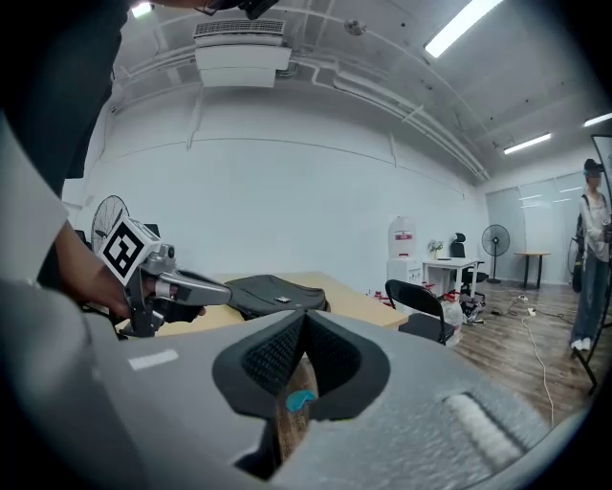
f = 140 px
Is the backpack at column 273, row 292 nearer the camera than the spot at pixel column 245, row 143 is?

yes

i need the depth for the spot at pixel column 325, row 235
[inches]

I'd say 54.8 inches.

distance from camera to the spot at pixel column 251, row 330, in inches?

2.7 inches or so.

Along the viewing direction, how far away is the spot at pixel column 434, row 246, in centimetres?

166.7 centimetres.

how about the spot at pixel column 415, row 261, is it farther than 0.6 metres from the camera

yes

